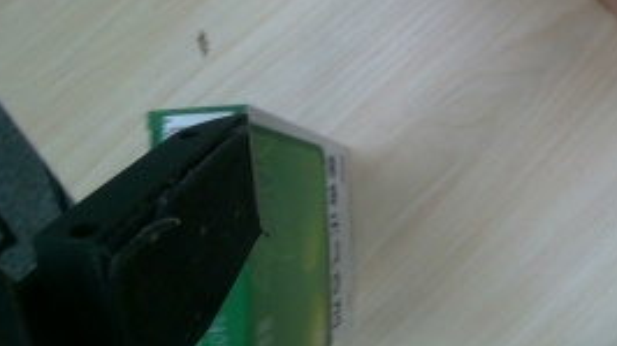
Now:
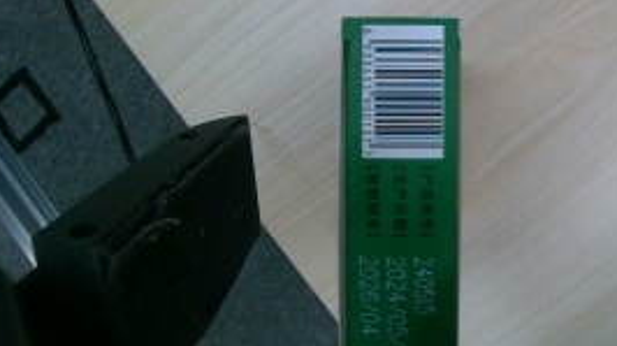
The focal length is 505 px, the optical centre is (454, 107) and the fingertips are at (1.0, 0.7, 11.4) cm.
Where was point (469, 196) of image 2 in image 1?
[362, 275]
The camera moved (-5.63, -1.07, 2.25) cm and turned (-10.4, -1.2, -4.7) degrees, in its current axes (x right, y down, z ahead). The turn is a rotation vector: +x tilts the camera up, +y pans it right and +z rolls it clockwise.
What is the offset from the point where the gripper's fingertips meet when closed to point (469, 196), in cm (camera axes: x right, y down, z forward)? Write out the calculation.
Match in image 1: (362, 275)
Lens distortion: small
With the camera's turn undone = (362, 275) rotated by (10.4, 1.2, 4.7) degrees = (367, 170)
Shift in x = 367 - 469 = -102 px
Pixels from centre = 367 - 454 = -87 px
Depth = (focal length * move right - pixels from centre * move ahead) / shift = (505 * (-5.63) - (-87) * 2.25) / (-102) = (-2843.15 - (-195.75)) / (-102) = -2647.4 / (-102) = 26.0 cm
Right of the camera = (x - centre x) * depth / focal length = (469 - 454) * 26.0 / 505 = 0.8 cm
Down from the camera = (y - centre y) * depth / focal length = (196 - 107) * 26.0 / 505 = 4.6 cm
Offset = (right, down, depth) - fingertips = (0.8, 4.6, 26.0) - (1.0, 0.7, 11.4) = (-0.2, 3.9, 14.6) cm
Is that point where the fingertips would close? no
